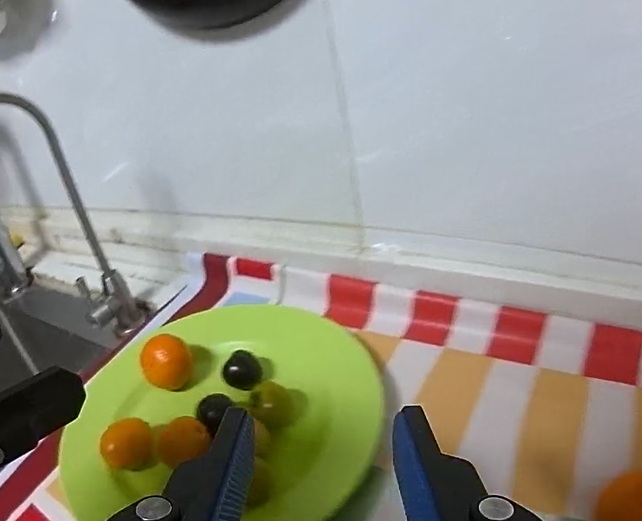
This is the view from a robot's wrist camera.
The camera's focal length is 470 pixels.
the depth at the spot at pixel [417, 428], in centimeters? 10.4 cm
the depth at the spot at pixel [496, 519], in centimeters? 7.0 cm
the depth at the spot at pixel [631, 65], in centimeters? 21.2 cm
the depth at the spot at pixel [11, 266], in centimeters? 54.8 cm
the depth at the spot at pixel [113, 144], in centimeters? 45.5 cm
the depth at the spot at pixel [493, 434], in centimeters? 25.6 cm
